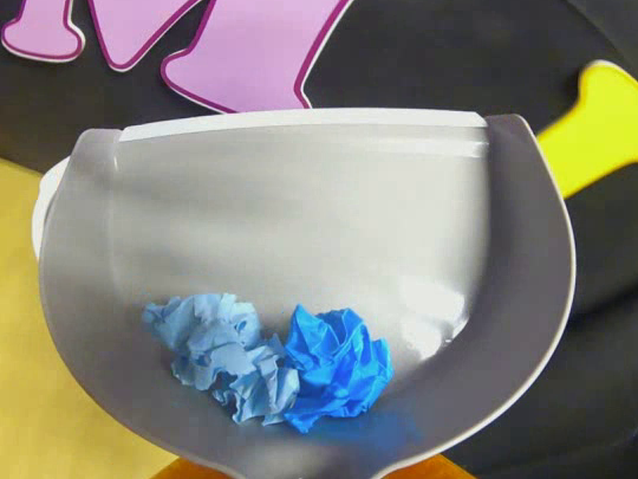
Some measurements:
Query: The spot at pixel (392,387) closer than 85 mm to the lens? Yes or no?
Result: no
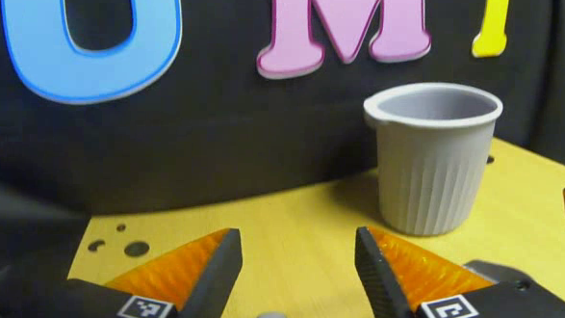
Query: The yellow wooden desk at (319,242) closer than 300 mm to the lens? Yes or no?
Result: no
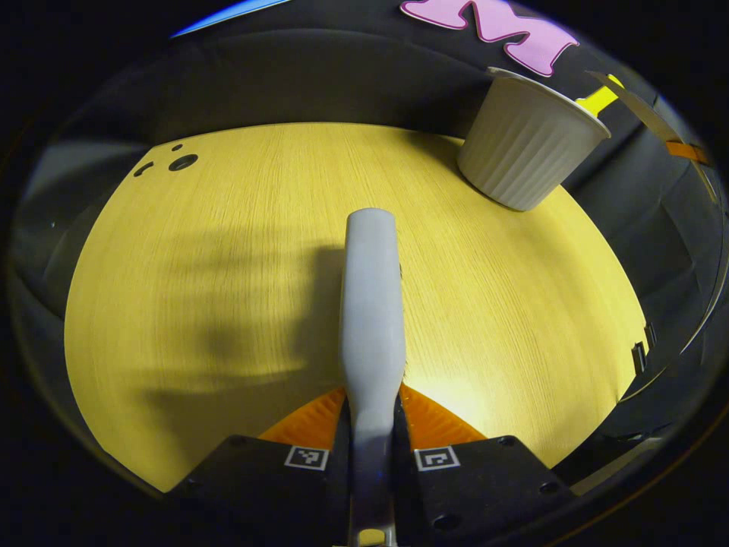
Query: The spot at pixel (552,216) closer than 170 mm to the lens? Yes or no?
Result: no
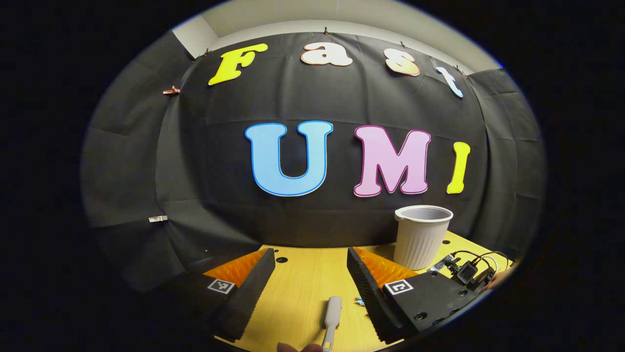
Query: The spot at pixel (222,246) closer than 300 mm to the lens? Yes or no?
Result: no
